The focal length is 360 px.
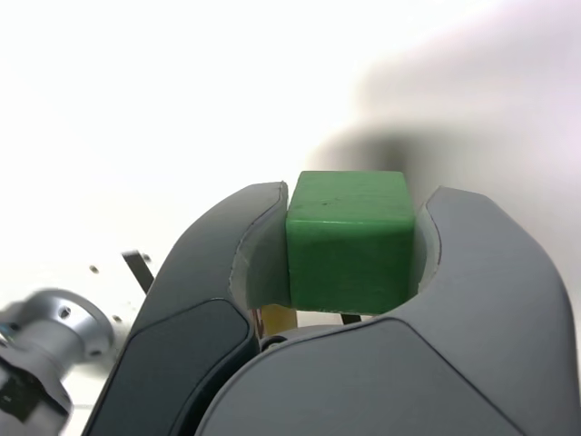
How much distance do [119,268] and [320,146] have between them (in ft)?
0.773

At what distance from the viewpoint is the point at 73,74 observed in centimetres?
26.6

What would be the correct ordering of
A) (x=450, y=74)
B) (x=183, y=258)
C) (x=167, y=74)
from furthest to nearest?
(x=167, y=74)
(x=450, y=74)
(x=183, y=258)

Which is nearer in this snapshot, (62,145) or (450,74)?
(450,74)

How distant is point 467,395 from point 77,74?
1.031 ft

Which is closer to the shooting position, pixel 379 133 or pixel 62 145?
pixel 379 133

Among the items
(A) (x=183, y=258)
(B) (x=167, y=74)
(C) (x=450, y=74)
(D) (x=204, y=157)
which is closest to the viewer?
(A) (x=183, y=258)

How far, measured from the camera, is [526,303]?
6.2 centimetres

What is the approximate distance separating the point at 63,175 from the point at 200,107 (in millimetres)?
148

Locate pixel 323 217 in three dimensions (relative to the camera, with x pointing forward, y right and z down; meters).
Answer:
(0.104, 0.010, 0.000)

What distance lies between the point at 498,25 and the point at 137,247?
33.2 centimetres

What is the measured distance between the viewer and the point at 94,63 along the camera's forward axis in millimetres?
260

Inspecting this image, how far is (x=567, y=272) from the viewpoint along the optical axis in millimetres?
286

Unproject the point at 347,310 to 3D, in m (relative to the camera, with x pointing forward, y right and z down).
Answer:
(0.116, 0.019, 0.030)

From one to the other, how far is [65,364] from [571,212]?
18.70 inches

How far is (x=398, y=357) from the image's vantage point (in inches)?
2.21

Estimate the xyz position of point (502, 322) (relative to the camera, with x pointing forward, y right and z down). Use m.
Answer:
(0.060, 0.036, 0.018)

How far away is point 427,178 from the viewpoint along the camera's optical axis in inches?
10.48

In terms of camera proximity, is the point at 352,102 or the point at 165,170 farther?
the point at 165,170

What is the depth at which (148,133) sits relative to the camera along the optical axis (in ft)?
0.920

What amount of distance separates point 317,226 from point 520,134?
21.5 centimetres

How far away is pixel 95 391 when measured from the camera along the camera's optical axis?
1.512ft

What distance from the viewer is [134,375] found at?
0.205ft
